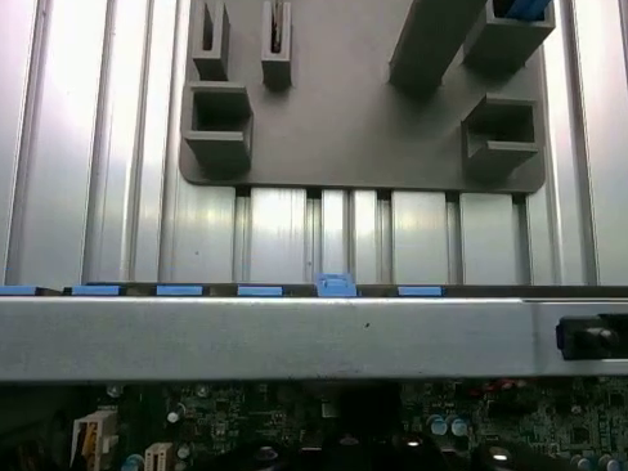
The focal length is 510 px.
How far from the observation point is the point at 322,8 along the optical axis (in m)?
0.305

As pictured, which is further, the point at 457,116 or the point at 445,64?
the point at 457,116

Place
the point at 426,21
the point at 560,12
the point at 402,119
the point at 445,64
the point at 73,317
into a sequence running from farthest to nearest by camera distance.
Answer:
the point at 560,12 > the point at 402,119 > the point at 445,64 > the point at 426,21 > the point at 73,317

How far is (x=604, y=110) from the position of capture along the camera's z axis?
11.94 inches

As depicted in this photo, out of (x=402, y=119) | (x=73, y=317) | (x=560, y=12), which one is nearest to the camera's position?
(x=73, y=317)

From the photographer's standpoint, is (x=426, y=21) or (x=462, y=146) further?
(x=462, y=146)

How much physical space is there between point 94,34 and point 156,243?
0.435 ft

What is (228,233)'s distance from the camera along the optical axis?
0.284 meters

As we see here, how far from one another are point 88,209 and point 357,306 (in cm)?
22.3

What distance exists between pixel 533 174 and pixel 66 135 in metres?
0.268

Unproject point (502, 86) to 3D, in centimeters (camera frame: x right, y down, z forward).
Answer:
(11.4, -9.0, 30.0)

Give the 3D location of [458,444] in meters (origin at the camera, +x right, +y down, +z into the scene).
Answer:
(0.071, 0.102, 0.244)

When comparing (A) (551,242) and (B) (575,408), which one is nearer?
(B) (575,408)

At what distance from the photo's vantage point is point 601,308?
0.359 ft

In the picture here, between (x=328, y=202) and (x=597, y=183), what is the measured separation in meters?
0.162

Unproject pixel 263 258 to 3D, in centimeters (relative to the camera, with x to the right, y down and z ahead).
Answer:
(-2.8, 1.2, 28.1)

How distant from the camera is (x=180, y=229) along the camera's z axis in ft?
0.929

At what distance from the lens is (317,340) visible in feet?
0.347

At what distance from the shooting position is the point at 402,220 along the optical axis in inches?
11.30

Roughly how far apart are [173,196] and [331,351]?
20.4 cm

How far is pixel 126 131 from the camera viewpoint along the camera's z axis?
0.293 m

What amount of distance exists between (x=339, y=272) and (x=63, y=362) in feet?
0.618

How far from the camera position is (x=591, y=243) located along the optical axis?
0.941ft
